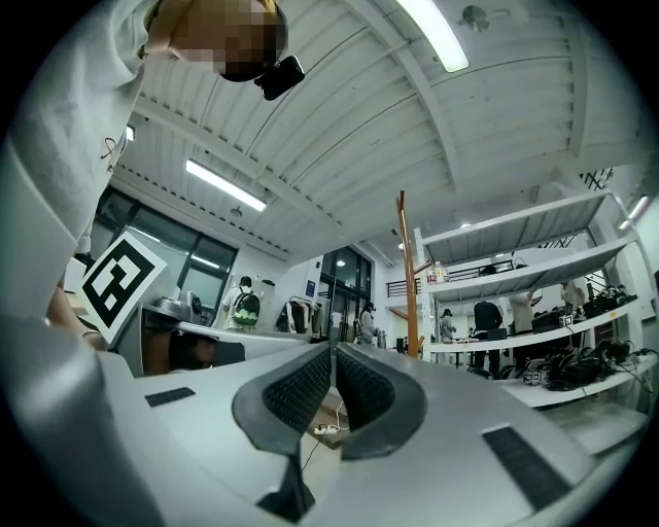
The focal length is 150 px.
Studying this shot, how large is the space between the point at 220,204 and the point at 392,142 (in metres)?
3.028

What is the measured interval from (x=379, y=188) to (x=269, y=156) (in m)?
1.479

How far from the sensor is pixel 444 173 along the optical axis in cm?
150.3

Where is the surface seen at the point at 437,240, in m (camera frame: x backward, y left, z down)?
(-1.115, -0.848, -0.207)

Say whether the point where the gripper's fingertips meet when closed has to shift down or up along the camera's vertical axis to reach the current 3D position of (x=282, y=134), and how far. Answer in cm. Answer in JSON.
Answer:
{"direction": "up", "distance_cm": 152.5}

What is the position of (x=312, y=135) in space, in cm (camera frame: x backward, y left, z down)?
(-138.4, 21.9, -141.5)

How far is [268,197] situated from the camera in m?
2.263

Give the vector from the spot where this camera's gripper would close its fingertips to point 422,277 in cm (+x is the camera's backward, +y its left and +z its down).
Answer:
(-98.0, -69.3, 3.6)

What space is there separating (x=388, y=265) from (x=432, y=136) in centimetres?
629.6

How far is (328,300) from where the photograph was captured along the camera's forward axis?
5126mm

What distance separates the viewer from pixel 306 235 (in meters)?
3.129

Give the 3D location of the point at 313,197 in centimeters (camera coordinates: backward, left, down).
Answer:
(-220.8, 28.8, -103.2)

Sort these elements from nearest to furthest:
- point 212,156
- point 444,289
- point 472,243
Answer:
point 444,289
point 472,243
point 212,156

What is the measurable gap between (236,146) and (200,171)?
56.8cm

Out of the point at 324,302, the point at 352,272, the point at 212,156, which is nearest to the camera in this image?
the point at 212,156

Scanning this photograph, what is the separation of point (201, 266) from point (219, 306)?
0.974 metres

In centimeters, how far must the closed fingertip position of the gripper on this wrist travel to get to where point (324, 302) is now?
500.2

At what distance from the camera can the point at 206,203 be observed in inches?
97.46

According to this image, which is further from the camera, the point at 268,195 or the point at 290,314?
the point at 290,314

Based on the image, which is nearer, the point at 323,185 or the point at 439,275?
the point at 439,275

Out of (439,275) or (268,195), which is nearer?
(439,275)

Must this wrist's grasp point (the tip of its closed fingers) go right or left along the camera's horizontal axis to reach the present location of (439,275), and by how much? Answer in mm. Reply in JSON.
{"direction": "right", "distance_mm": 798}

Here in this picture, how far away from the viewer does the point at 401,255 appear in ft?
22.129

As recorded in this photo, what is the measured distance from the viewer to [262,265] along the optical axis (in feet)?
11.442

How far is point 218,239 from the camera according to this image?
10.322 feet

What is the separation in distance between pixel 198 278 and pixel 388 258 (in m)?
6.807

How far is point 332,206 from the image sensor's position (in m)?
2.337
